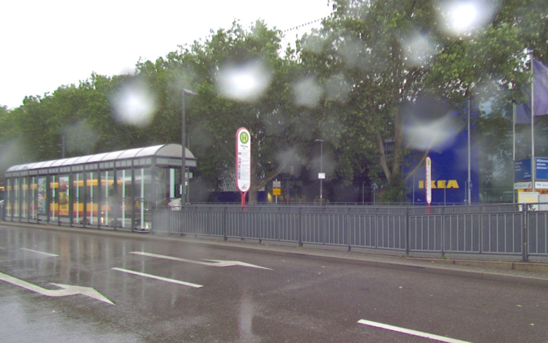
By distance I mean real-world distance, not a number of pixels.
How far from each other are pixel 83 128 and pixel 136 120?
1454 centimetres

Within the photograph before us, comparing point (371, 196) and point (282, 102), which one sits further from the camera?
point (371, 196)

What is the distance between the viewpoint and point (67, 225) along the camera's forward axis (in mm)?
20443

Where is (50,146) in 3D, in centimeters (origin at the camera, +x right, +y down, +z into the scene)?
(-3285, -344, 6676)

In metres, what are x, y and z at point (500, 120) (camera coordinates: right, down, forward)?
(18.63, -4.06, 34.49)

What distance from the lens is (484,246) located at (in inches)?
291

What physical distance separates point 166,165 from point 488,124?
99.2 ft

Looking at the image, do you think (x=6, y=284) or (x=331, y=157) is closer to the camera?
(x=6, y=284)

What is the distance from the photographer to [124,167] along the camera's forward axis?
1668 cm

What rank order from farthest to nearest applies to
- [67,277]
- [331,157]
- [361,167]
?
[361,167], [331,157], [67,277]

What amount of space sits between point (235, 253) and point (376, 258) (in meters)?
3.92

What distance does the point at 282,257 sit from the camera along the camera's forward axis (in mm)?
9826

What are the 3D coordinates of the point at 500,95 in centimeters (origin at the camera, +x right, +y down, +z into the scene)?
(1428, -464, 2648)

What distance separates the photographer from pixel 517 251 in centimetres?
691

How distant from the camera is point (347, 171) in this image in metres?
49.3

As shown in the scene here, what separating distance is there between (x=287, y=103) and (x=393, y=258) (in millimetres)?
33519

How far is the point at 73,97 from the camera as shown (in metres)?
59.3

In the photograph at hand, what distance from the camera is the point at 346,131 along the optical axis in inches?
1229

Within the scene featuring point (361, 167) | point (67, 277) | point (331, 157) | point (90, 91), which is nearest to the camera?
point (67, 277)

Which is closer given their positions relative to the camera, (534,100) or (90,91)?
(534,100)

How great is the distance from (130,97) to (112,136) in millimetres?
8635

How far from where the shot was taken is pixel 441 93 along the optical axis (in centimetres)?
2718

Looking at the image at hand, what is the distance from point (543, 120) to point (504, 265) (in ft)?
105
